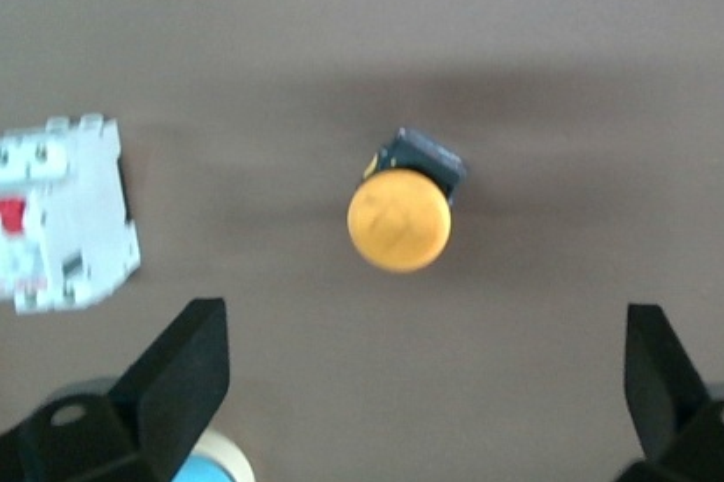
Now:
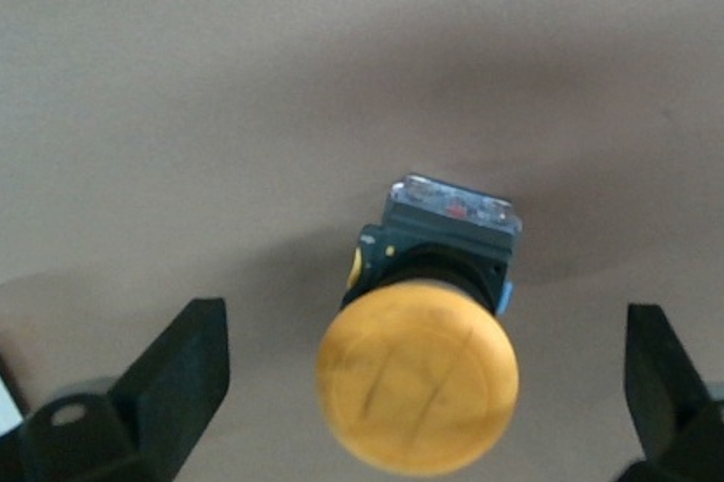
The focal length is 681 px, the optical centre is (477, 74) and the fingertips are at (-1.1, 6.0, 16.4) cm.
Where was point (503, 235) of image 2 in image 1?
[455, 174]
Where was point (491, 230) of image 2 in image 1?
[449, 170]
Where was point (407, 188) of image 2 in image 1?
[407, 133]
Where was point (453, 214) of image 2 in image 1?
[430, 155]
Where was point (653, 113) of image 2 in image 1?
[559, 132]
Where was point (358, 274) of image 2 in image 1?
[374, 167]
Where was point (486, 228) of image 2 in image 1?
[447, 168]
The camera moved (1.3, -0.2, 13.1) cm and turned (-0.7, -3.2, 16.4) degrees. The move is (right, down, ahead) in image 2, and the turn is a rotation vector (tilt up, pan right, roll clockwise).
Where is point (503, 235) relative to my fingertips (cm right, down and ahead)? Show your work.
In image 1: (455, 174)
Lens distortion: small
Corrected for the turn = (455, 174) rotated by (0.7, 3.2, -16.4) degrees = (520, 162)
Disparity in y = 162 − 235 = -73 px
Pixels from centre = 162 − 74 = 88 px
Depth = (focal length × move down − pixels from centre × move ahead) / disparity = (681 × (-0.2) − 88 × 13.1) / (-73) = (-136.2 − 1152.8) / (-73) = -1289 / (-73) = 17.7 cm
Right of the camera = (x − centre x) × depth / focal length = (503 − 477) × 17.7 / 681 = 0.7 cm
Down from the camera = (y − centre y) × depth / focal length = (235 − 74) × 17.7 / 681 = 4.2 cm
From the fingertips = (right, down, depth) − fingertips = (0.7, 4.2, 17.7) − (-1.1, 6.0, 16.4) = (1.8, -1.8, 1.3) cm
Between the fingers? no
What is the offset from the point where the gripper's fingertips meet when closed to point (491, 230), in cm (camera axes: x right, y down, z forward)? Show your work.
In image 1: (449, 170)
Lens distortion: small
Corrected for the turn = (449, 170) rotated by (0.7, 3.2, -16.4) degrees = (514, 160)
Disparity in y = 160 − 230 = -70 px
Pixels from centre = 160 − 74 = 86 px
Depth = (focal length × move down − pixels from centre × move ahead) / disparity = (681 × (-0.2) − 86 × 13.1) / (-70) = (-136.2 − 1126.6) / (-70) = -1262.8 / (-70) = 18.0 cm
Right of the camera = (x − centre x) × depth / focal length = (491 − 477) × 18.0 / 681 = 0.4 cm
Down from the camera = (y − centre y) × depth / focal length = (230 − 74) × 18.0 / 681 = 4.1 cm
From the fingertips = (right, down, depth) − fingertips = (0.4, 4.1, 18.0) − (-1.1, 6.0, 16.4) = (1.5, -1.9, 1.6) cm
Between the fingers? no
